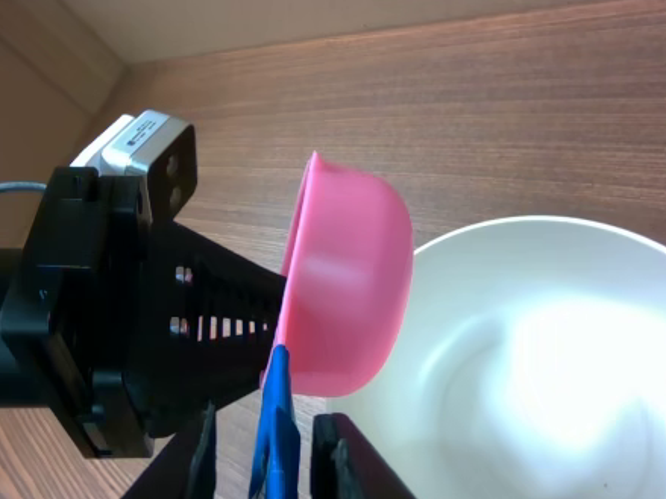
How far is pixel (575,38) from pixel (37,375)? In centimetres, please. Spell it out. Forty-four centimetres.
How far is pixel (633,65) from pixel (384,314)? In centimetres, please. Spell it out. Thirty-four centimetres.
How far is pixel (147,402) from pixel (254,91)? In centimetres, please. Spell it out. Fifty-one centimetres.
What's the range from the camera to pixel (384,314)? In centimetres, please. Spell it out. Fourteen centimetres.
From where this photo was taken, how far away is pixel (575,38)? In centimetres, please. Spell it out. Forty-one centimetres.
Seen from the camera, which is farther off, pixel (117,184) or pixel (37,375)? Pixel (117,184).
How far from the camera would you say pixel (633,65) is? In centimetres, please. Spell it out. Thirty-seven centimetres.
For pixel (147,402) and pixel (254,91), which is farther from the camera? Pixel (254,91).
